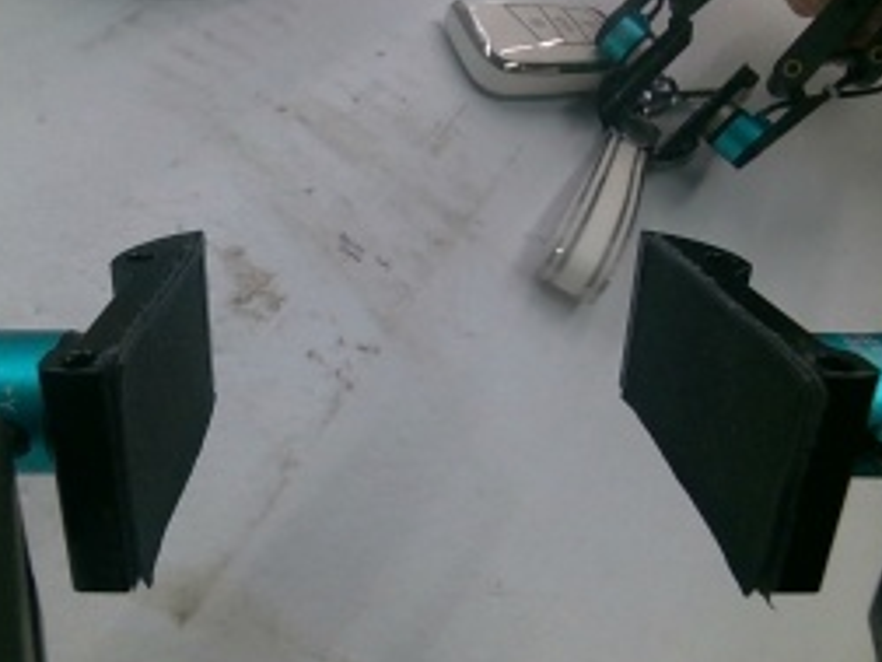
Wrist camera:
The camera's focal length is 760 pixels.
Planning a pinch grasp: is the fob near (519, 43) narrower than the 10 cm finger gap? yes
